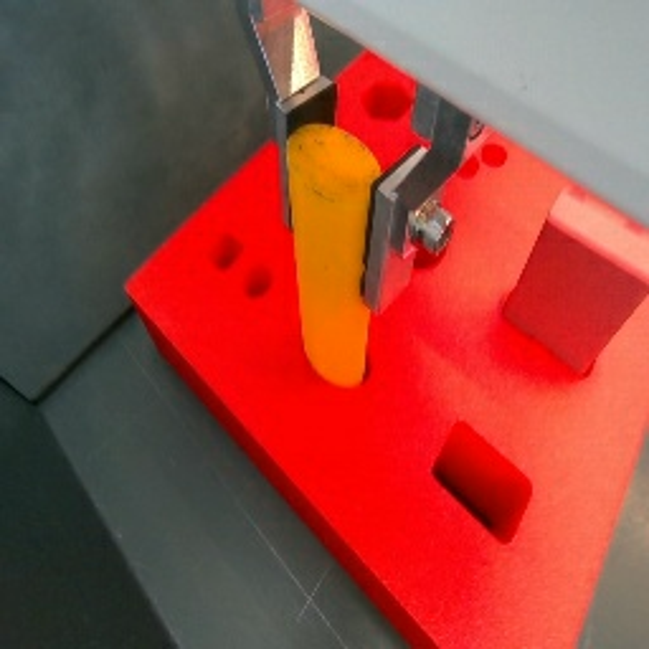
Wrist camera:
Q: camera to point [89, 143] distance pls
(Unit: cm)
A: 24.8
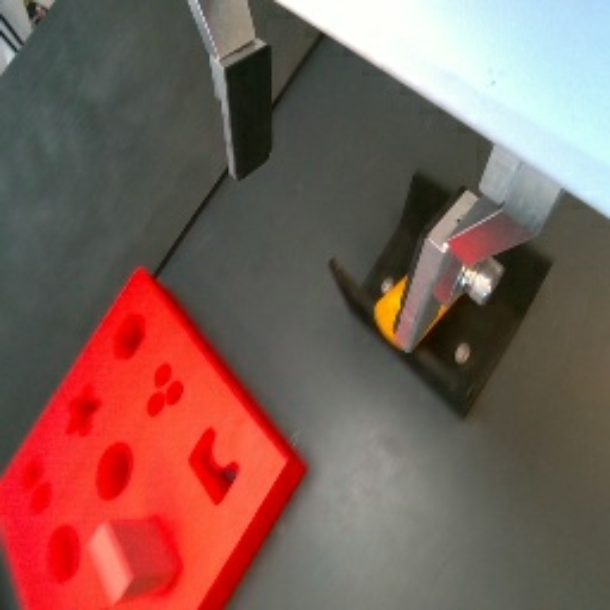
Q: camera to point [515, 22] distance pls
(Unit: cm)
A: 6.1
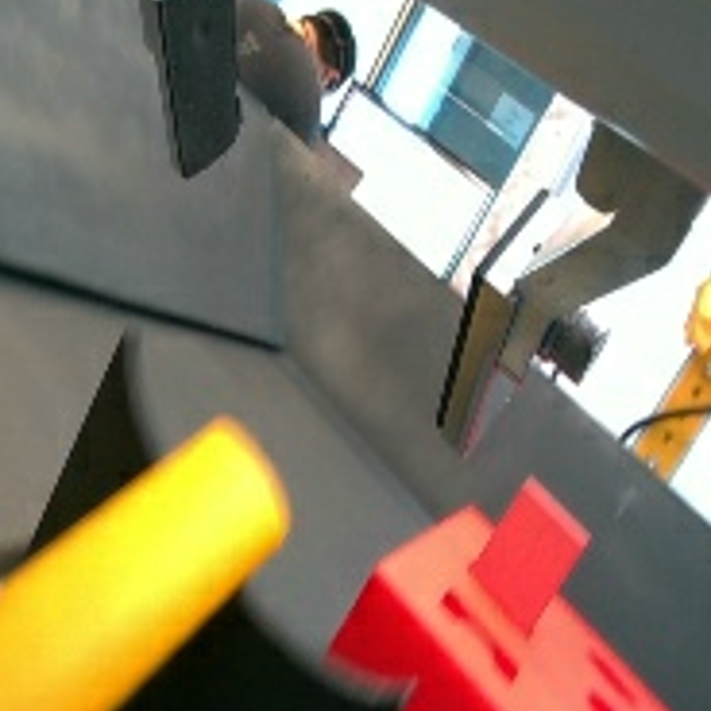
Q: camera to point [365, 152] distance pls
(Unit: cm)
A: 263.0
